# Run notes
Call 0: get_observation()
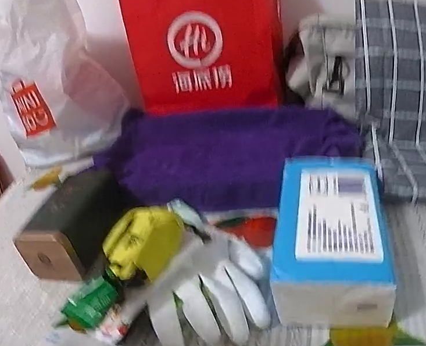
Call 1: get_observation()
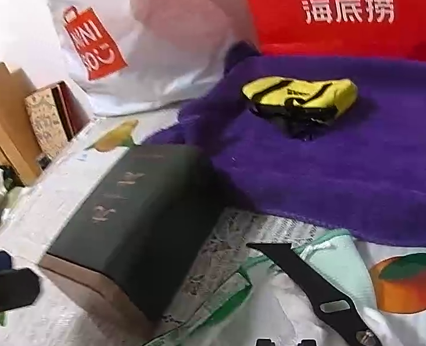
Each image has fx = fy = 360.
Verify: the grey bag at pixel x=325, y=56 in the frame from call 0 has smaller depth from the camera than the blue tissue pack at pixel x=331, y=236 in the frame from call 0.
nope
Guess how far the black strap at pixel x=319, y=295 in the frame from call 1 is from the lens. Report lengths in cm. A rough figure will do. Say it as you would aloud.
seventeen centimetres
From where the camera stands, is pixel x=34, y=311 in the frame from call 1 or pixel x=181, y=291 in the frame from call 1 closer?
pixel x=181, y=291 in the frame from call 1
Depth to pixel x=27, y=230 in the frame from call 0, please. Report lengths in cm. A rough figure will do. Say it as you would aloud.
thirty-five centimetres
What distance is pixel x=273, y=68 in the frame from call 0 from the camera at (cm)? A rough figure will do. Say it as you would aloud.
fifty-three centimetres
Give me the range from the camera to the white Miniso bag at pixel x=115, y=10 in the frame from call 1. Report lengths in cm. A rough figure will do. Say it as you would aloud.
thirty-six centimetres
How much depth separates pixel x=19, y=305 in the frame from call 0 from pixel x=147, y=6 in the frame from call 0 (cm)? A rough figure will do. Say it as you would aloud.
eighteen centimetres
